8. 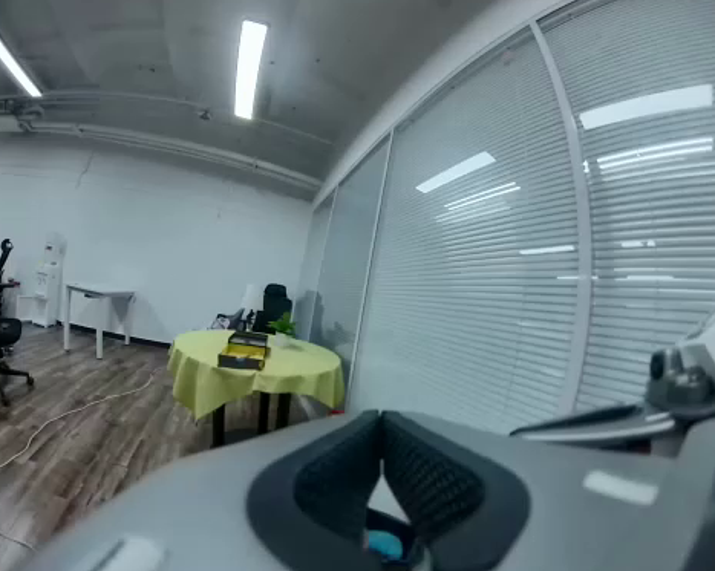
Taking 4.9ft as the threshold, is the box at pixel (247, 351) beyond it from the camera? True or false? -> False
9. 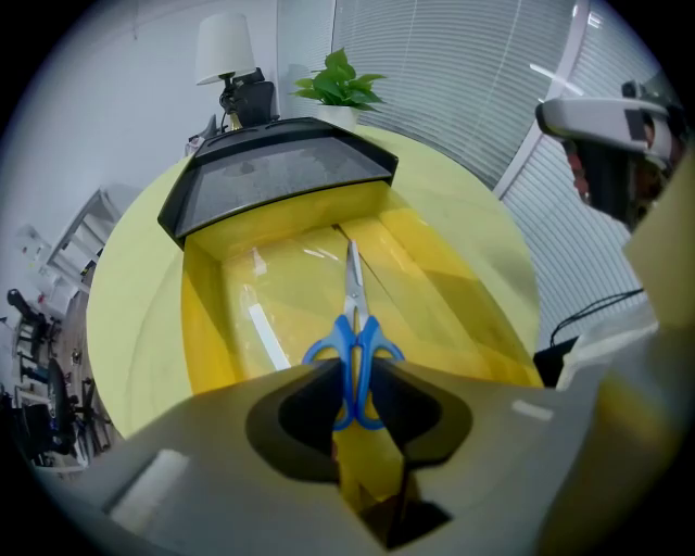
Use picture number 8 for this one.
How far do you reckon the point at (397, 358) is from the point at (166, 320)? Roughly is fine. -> 11ft
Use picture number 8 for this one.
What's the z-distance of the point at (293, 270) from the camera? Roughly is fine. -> 12ft
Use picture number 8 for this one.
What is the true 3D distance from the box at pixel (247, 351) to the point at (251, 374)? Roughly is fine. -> 1ft
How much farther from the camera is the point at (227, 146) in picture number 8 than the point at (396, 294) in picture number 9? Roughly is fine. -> 9ft
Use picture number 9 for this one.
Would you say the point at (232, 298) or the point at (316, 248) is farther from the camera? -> The point at (316, 248)
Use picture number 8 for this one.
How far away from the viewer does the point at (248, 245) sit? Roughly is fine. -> 11ft
